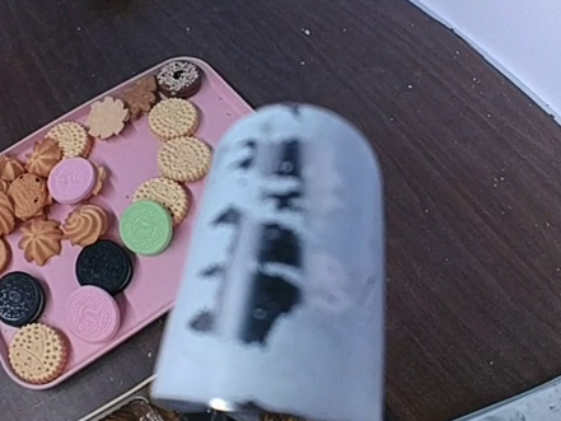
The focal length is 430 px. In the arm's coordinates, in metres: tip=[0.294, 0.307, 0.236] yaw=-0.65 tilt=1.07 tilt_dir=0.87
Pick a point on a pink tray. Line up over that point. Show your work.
Pink tray: pixel (127, 155)
Going straight down, the gripper lands at: (286, 378)
Offset right in the picture ~ -0.125 m
Offset up in the picture ~ 0.215 m
Picture right, in the arm's axes = (cos(yaw), sin(yaw)) = (cos(-0.65), sin(-0.65)) = (0.796, -0.605)
Picture up, in the arm's axes = (-sin(yaw), cos(yaw)) = (0.605, 0.796)
Move = offset right * picture right + offset up * picture up = -0.125 * (0.796, -0.605) + 0.215 * (0.605, 0.796) = (0.031, 0.247) m
Target = tip + move = (0.294, 0.307) + (0.031, 0.247) = (0.325, 0.554) m
Length of the move = sqrt(0.031**2 + 0.247**2) = 0.249 m
Lined up before moving (within 0.02 m)? 0.249 >= 0.02, so no
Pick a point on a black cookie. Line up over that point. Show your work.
Black cookie: pixel (17, 299)
Going straight down, the gripper lands at: (286, 378)
Offset right in the picture ~ -0.193 m
Offset up in the picture ~ 0.066 m
Picture right, in the arm's axes = (cos(yaw), sin(yaw)) = (cos(-0.65), sin(-0.65)) = (0.796, -0.605)
Picture up, in the arm's axes = (-sin(yaw), cos(yaw)) = (0.605, 0.796)
Move = offset right * picture right + offset up * picture up = -0.193 * (0.796, -0.605) + 0.066 * (0.605, 0.796) = (-0.114, 0.169) m
Target = tip + move = (0.294, 0.307) + (-0.114, 0.169) = (0.180, 0.476) m
Length of the move = sqrt((-0.114)**2 + 0.169**2) = 0.204 m
Lined up before moving (within 0.02 m)? 0.204 >= 0.02, so no
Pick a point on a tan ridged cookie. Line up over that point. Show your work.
Tan ridged cookie: pixel (173, 117)
Going straight down, the gripper lands at: (286, 378)
Offset right in the picture ~ -0.085 m
Offset up in the picture ~ 0.253 m
Picture right, in the arm's axes = (cos(yaw), sin(yaw)) = (cos(-0.65), sin(-0.65)) = (0.796, -0.605)
Picture up, in the arm's axes = (-sin(yaw), cos(yaw)) = (0.605, 0.796)
Move = offset right * picture right + offset up * picture up = -0.085 * (0.796, -0.605) + 0.253 * (0.605, 0.796) = (0.085, 0.253) m
Target = tip + move = (0.294, 0.307) + (0.085, 0.253) = (0.379, 0.560) m
Length of the move = sqrt(0.085**2 + 0.253**2) = 0.267 m
Lined up before moving (within 0.02 m)? 0.267 >= 0.02, so no
